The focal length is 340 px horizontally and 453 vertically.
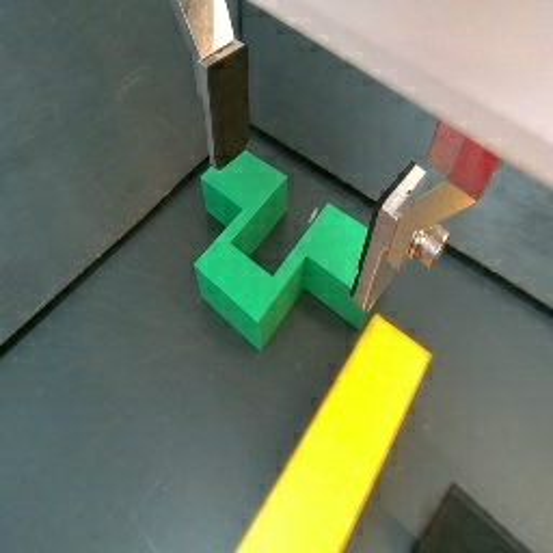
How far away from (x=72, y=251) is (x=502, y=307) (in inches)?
13.32

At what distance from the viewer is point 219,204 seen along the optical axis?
0.955 feet

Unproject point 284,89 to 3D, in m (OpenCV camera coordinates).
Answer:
(0.014, -0.144, 0.341)

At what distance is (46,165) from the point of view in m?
0.26

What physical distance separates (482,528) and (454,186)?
0.432 ft

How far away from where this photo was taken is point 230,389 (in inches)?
9.09

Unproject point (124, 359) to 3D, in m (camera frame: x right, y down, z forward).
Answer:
(-0.106, 0.044, 0.244)

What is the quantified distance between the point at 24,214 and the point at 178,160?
13.0 cm

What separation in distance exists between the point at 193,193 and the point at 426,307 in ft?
0.72

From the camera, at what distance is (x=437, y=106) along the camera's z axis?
61 millimetres

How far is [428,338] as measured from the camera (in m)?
0.24

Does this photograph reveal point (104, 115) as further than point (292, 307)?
Yes

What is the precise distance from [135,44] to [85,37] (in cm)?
4.0

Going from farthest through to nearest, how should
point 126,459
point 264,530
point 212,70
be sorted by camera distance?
point 126,459 > point 264,530 > point 212,70

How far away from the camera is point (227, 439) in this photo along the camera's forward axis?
0.21 meters

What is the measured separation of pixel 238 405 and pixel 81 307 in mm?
143

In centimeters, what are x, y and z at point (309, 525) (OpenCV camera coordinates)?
(1.9, 8.7, 15.8)

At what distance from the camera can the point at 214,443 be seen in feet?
0.70

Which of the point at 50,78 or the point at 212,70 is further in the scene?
the point at 50,78

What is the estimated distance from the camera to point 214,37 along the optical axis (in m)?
0.13

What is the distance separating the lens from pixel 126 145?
0.969 feet

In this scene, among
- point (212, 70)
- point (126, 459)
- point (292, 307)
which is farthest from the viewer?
point (292, 307)

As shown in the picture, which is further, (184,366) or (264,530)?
(184,366)
